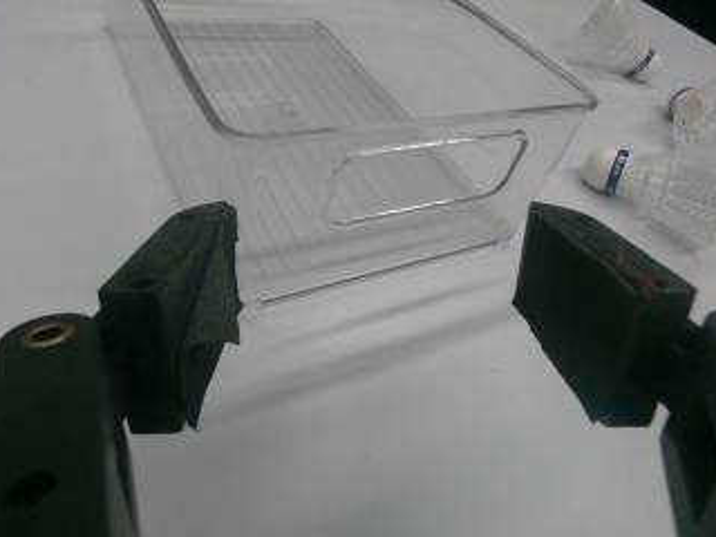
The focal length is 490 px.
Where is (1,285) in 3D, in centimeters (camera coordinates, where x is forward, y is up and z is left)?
(16.9, -0.6, 12.5)

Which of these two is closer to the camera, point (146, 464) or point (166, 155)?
point (146, 464)

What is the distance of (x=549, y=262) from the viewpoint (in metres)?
0.099

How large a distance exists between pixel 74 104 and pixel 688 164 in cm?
32.8

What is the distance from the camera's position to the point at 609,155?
0.949 feet

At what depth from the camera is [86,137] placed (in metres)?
0.232

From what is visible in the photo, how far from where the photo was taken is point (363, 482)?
0.150 metres

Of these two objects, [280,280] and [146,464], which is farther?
[280,280]

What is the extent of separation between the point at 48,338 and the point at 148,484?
8.2 cm

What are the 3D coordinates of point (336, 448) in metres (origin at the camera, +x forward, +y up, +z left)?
(0.156, -0.058, 0.007)

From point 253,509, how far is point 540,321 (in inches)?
3.78

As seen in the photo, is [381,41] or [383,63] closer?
[383,63]

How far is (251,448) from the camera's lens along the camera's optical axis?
150 millimetres

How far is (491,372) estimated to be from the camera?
0.190m

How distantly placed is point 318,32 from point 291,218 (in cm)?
26.9

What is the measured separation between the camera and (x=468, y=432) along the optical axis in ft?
0.559

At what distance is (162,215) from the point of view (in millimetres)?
208
